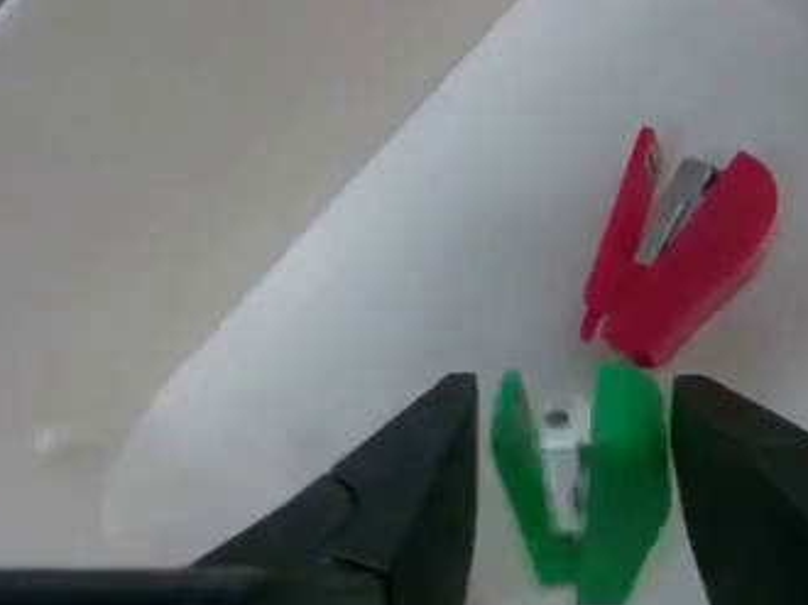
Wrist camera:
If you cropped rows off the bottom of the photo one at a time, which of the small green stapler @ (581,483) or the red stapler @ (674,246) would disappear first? the small green stapler
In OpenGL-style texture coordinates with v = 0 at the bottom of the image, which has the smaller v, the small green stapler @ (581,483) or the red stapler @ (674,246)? the small green stapler
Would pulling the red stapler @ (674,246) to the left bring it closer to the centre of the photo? yes
